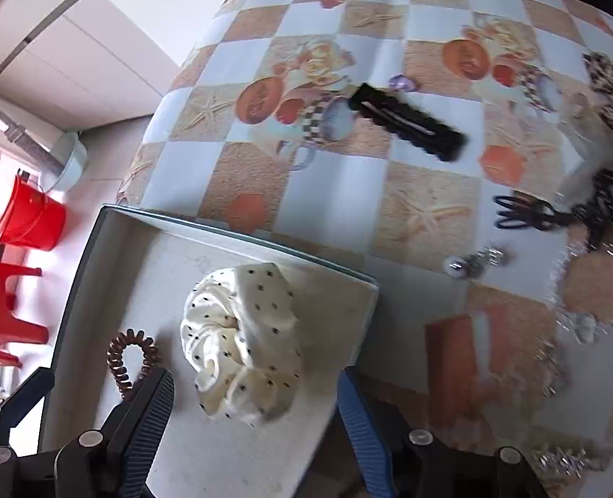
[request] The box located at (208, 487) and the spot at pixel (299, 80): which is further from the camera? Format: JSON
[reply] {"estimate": "spot at pixel (299, 80)"}
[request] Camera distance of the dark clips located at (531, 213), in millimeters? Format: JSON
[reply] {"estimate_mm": 167}
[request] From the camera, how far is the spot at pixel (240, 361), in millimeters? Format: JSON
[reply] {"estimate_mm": 142}
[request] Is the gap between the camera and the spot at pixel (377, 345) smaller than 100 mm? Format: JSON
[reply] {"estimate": false}
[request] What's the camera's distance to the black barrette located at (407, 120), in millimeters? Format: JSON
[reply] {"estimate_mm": 206}
